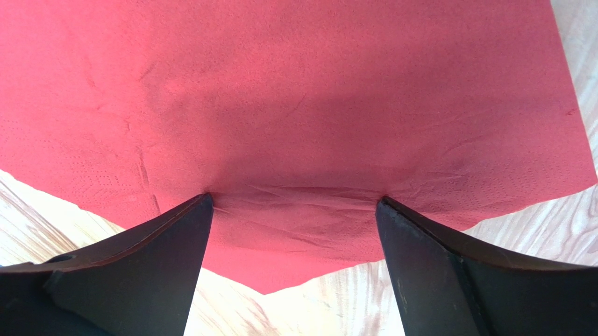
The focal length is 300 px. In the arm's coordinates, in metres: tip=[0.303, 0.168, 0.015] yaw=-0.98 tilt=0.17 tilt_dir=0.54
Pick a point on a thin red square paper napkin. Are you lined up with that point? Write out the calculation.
Thin red square paper napkin: pixel (302, 108)
Going straight down, the gripper lands at: (294, 201)
Offset right in the picture ≈ 0.005 m
Offset up in the picture ≈ 0.054 m
Picture right, in the arm's axes = (cos(yaw), sin(yaw)) = (cos(-0.98), sin(-0.98)) = (0.557, -0.830)
Picture up, in the arm's axes = (-sin(yaw), cos(yaw)) = (0.830, 0.557)
Move = offset right × picture right + offset up × picture up = 0.005 × (0.557, -0.830) + 0.054 × (0.830, 0.557) = (0.048, 0.026) m
Goal = tip + move = (0.303, 0.168) + (0.048, 0.026) = (0.351, 0.194) m
Distance to move = √(0.048² + 0.026²) = 0.055 m
Lined up (within 0.02 m)? 0.055 ≥ 0.02, so no
